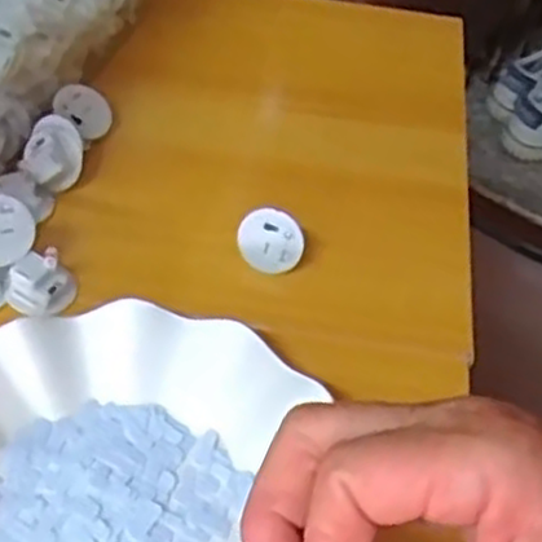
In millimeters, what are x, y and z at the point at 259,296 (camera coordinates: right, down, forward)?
(-6, 12, 443)

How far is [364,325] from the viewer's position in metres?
0.439

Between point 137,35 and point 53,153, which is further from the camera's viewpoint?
point 137,35

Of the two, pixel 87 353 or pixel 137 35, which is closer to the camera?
pixel 87 353

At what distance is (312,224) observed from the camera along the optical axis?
0.480 metres

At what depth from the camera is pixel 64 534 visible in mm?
348

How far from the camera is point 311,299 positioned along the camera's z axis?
44.5 centimetres

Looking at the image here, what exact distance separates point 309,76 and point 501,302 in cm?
68.2

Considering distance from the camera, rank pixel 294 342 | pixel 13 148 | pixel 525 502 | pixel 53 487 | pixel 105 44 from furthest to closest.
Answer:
pixel 105 44
pixel 13 148
pixel 294 342
pixel 53 487
pixel 525 502

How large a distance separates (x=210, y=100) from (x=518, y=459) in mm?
359

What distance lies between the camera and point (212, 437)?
1.247 ft

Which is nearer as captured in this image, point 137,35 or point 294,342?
point 294,342

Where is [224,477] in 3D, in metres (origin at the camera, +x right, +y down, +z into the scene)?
(-0.019, 0.083, 0.370)

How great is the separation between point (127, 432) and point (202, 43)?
28.7cm

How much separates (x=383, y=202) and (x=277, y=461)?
0.258 meters

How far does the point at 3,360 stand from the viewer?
1.250ft

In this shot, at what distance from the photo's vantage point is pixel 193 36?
0.575m

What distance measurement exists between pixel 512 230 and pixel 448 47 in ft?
2.091

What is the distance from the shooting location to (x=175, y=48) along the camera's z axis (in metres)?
0.564

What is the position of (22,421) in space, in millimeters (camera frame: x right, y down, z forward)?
(-102, 62, 376)

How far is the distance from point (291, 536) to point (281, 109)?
1.082 feet

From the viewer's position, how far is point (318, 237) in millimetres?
476

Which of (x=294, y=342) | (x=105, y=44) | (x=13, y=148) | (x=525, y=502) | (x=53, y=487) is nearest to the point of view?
(x=525, y=502)
